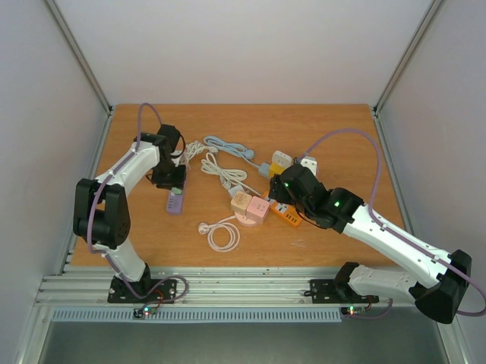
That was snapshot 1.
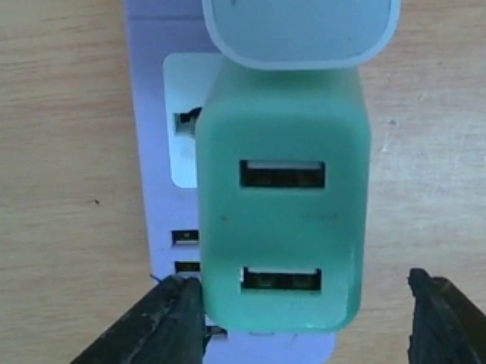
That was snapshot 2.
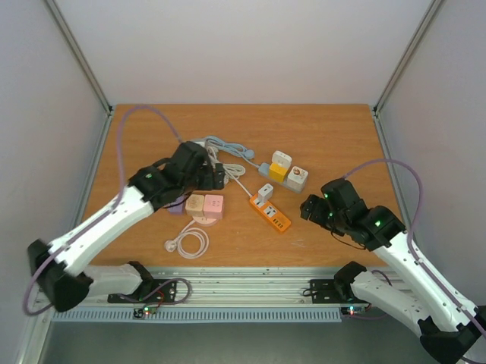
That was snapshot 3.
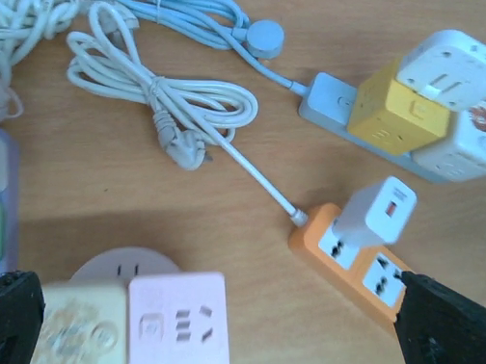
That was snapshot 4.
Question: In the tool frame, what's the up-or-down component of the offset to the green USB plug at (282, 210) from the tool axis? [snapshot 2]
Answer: 1.9 cm up

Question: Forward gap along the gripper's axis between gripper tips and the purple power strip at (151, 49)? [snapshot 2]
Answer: About 4.5 cm

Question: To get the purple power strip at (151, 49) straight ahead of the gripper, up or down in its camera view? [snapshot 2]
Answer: Up

